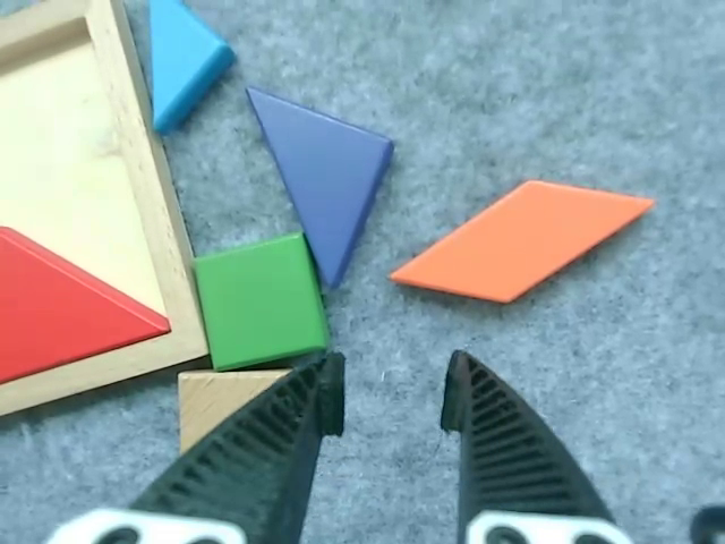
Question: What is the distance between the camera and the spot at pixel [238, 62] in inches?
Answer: 7 inches.

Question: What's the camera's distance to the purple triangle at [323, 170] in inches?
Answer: 6 inches.

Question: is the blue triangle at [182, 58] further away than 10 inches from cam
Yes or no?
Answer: No.

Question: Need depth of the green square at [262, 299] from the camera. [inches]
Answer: 6 inches.

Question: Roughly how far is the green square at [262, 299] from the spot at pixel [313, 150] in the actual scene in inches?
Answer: 2 inches.

